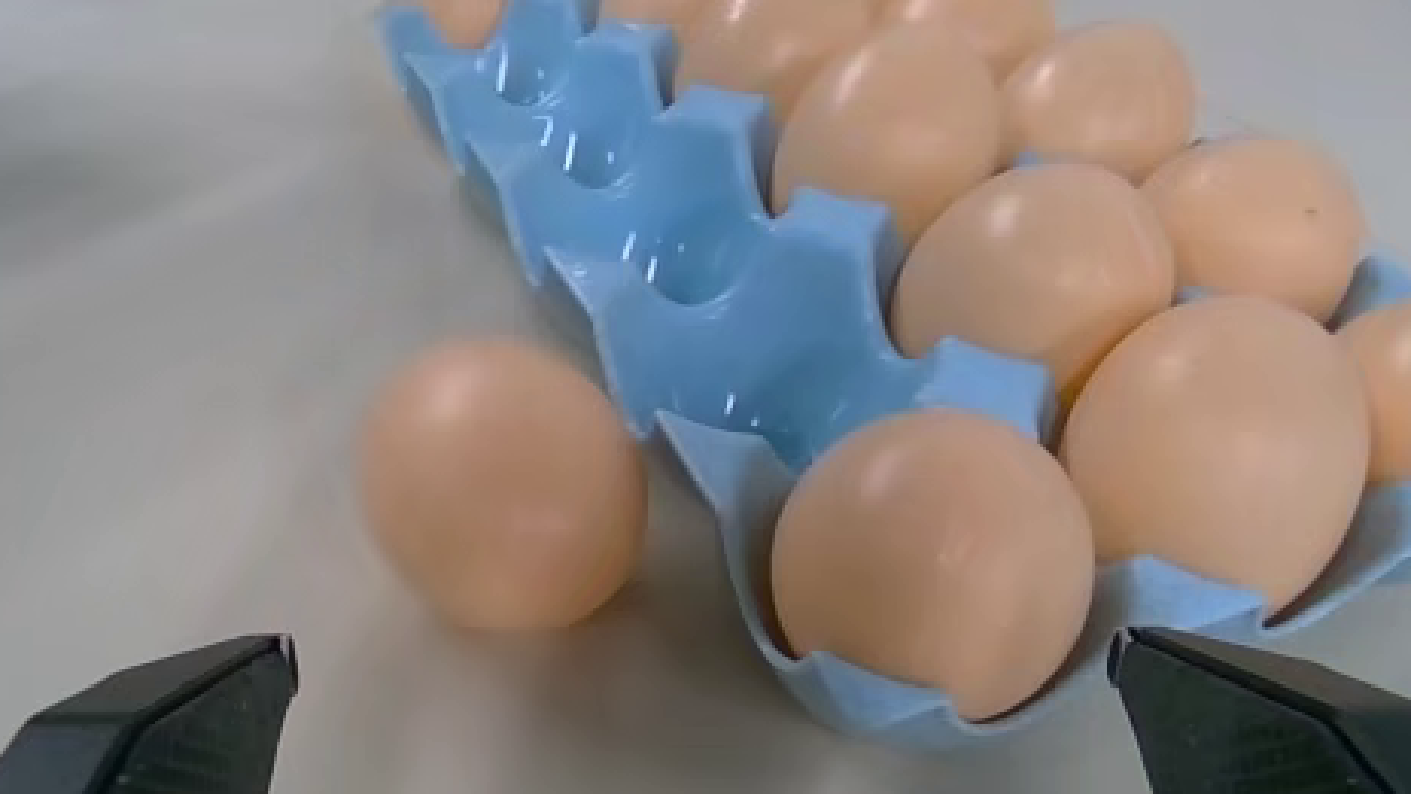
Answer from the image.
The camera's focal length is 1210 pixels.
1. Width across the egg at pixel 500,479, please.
4.4 cm
